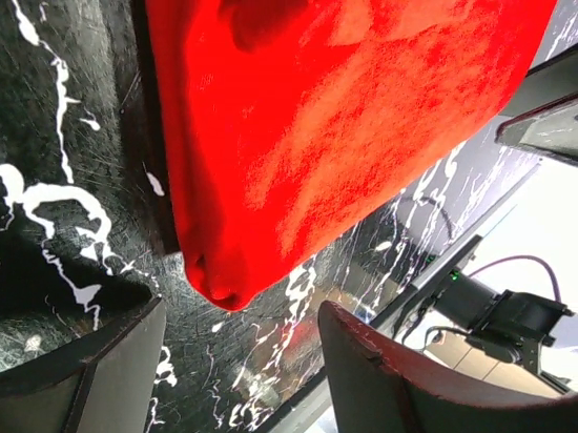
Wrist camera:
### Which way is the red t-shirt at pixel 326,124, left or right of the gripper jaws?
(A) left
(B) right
B

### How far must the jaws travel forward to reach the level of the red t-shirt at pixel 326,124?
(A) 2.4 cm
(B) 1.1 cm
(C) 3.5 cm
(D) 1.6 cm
C

